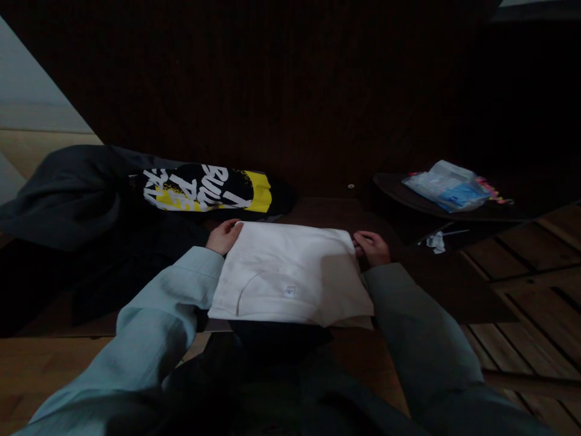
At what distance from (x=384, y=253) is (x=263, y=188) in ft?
1.058

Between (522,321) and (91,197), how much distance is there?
1270mm

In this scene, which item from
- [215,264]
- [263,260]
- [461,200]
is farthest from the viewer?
[461,200]

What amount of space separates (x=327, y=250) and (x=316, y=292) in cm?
11.6

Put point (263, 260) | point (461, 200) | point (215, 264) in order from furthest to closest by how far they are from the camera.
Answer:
point (461, 200)
point (263, 260)
point (215, 264)

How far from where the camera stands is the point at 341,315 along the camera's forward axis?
306 mm

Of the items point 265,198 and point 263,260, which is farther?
point 265,198

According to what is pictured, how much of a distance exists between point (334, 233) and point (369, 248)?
8.6 cm

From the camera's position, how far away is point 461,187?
1.377 ft

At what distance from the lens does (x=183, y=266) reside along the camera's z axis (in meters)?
0.309

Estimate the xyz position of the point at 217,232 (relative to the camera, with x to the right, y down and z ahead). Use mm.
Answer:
(-148, 40, 374)

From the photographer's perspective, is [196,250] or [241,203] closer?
[196,250]

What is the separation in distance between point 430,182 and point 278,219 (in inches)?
14.84

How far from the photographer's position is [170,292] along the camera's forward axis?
26.8 cm

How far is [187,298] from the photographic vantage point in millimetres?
270

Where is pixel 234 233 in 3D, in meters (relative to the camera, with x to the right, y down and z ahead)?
(-0.117, 0.044, 0.385)

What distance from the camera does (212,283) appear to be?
0.306m

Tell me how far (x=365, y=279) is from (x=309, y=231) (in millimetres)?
171

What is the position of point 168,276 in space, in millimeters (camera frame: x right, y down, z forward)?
(-194, 123, 289)

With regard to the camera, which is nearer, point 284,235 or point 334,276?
point 334,276

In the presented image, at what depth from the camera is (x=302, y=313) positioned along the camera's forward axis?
0.303 m

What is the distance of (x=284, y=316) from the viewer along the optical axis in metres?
0.296

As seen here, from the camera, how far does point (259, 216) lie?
0.489 meters
